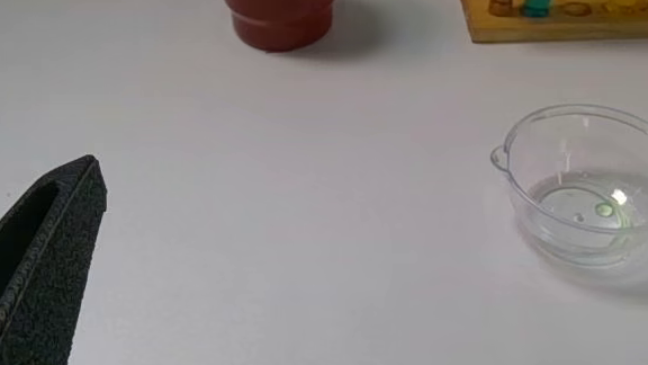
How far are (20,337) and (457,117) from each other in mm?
371

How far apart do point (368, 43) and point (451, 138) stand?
0.347 feet

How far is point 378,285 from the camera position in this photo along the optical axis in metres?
0.350

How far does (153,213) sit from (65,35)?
19.1cm

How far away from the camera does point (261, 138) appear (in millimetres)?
426

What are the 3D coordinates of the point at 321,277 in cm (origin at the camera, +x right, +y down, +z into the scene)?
(-0.1, 4.7, 35.4)

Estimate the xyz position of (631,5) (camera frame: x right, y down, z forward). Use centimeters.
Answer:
(21.1, -12.1, 49.7)

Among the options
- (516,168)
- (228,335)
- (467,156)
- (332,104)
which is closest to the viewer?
(228,335)

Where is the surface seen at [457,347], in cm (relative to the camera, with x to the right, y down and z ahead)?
(6.0, 7.4, 32.4)

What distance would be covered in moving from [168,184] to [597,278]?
230 mm

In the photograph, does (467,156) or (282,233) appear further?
(467,156)

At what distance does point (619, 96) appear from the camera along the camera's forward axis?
0.447 meters

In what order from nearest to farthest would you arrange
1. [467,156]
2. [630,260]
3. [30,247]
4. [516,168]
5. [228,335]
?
1. [30,247]
2. [228,335]
3. [630,260]
4. [516,168]
5. [467,156]

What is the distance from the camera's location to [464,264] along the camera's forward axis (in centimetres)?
35.7

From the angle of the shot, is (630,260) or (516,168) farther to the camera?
(516,168)

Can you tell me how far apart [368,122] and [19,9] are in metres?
0.282

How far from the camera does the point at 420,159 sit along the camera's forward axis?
0.411 m

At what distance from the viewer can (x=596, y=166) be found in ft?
1.321

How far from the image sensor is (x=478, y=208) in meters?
0.383

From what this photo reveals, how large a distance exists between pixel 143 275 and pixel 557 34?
314 mm

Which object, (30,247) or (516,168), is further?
(516,168)

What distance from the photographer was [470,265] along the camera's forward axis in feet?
1.172

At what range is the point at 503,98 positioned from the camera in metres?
0.447
